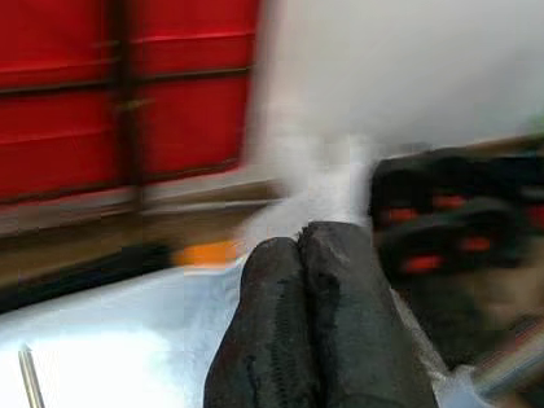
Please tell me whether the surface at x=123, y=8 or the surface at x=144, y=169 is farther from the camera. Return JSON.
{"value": "surface at x=144, y=169"}
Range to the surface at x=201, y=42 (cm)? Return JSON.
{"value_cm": 84.3}
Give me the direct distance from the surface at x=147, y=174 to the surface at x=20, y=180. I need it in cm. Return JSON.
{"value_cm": 20.8}
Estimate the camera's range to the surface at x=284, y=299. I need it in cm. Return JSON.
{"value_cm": 7.6}
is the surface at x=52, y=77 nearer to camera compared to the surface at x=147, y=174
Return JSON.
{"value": true}
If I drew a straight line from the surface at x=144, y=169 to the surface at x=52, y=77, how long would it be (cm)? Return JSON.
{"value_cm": 21.0}
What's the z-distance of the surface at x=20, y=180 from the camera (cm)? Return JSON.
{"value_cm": 87.9}
